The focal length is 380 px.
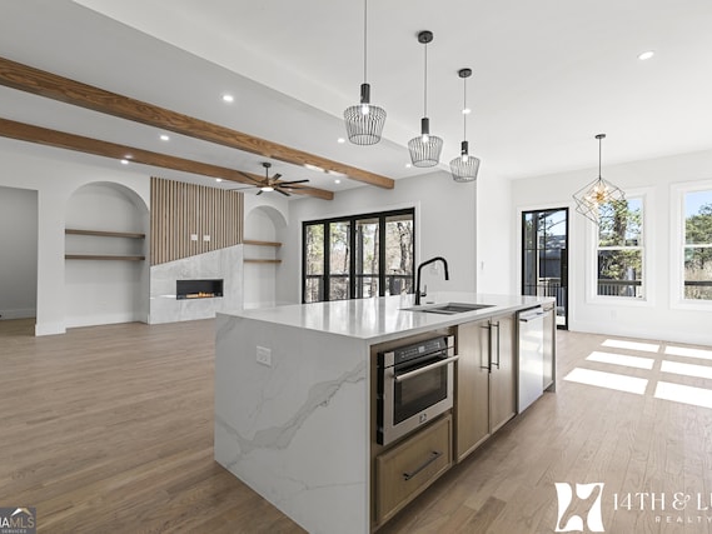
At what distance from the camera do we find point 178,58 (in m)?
2.87

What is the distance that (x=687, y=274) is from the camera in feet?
19.2

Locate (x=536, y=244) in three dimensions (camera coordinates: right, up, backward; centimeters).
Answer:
(350, 44, -737)

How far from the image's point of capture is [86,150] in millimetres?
5296

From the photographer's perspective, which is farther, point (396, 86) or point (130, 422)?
point (396, 86)

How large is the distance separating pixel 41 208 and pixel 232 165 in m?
3.08

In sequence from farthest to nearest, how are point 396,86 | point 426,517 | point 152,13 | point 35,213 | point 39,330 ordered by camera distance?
point 35,213, point 39,330, point 396,86, point 152,13, point 426,517

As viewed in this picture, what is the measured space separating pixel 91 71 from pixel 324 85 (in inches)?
81.2

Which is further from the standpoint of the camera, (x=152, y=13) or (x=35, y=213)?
(x=35, y=213)

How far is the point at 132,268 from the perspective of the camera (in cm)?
784

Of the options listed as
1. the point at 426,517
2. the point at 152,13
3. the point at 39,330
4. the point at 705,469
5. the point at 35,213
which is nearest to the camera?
the point at 426,517

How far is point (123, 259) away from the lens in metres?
7.39

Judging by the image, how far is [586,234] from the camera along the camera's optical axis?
263 inches

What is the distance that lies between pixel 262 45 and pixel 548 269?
20.7ft

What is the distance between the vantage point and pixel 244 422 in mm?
2052

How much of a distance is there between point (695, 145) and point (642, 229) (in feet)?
4.50

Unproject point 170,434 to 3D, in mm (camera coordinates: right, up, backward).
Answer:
(-1268, -1148, -2604)

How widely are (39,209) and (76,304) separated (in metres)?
1.86

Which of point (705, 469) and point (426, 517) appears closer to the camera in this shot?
point (426, 517)

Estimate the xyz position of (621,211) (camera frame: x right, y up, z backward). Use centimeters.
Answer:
(450, 93, -644)

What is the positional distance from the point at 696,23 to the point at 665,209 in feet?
13.3

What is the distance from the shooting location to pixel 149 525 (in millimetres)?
1702

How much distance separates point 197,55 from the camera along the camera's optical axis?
282cm
